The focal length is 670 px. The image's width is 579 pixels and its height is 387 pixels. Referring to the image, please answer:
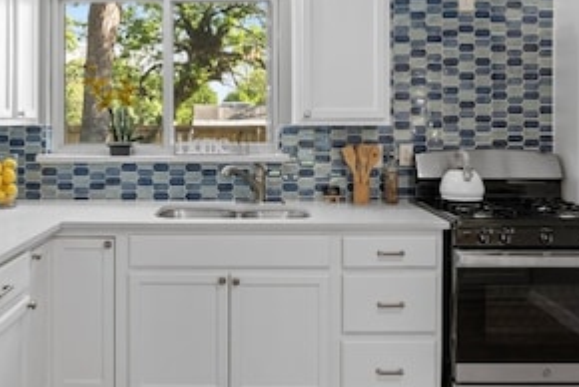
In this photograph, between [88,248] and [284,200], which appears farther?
[284,200]

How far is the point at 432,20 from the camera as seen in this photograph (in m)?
3.64

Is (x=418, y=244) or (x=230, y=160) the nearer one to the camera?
(x=418, y=244)

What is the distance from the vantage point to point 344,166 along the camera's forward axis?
3.70 m

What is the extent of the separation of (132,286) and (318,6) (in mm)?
1609

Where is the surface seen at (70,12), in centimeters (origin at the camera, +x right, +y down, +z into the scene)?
(-124, -103, 365)

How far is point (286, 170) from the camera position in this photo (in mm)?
3682

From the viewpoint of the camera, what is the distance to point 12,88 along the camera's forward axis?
309 centimetres

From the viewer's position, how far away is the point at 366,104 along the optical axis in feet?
11.0

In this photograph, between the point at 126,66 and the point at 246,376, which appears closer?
the point at 246,376

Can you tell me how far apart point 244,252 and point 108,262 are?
0.60m

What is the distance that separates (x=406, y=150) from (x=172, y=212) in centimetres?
130

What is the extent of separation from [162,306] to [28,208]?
0.92 meters

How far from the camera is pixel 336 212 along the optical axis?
3.33 metres

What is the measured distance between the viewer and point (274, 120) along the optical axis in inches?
146

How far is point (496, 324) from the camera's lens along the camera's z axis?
9.86ft

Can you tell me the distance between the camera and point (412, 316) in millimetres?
3081

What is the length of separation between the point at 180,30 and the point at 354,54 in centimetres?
102

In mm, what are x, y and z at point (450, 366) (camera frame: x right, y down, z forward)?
(692, 743, 3083)

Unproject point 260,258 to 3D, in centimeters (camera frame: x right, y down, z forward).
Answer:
(-13, 28, 301)

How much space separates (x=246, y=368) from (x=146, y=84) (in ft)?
5.42
